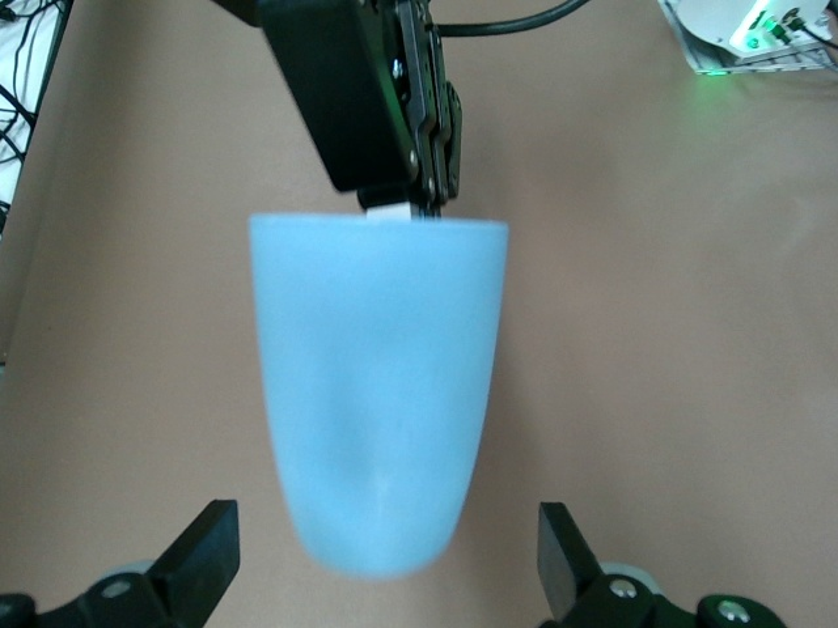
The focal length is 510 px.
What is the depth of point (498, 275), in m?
0.220
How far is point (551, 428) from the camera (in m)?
0.495
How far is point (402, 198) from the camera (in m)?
0.221
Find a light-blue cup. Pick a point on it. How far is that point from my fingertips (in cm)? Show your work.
Where the fingertips would meet: pixel (391, 511), depth ≈ 16.4 cm
Light-blue cup: pixel (380, 310), depth ≈ 19.1 cm
Ahead = object depth - fingertip depth = 19.1 - 16.4 = 2.7 cm
Right of the fingertips ≈ -0.6 cm
Down from the fingertips ≈ -6.6 cm
Straight-line distance = √(ahead² + right² + down²) = √(2.7² + (-0.6)² + (-6.6)²) = 7.2 cm
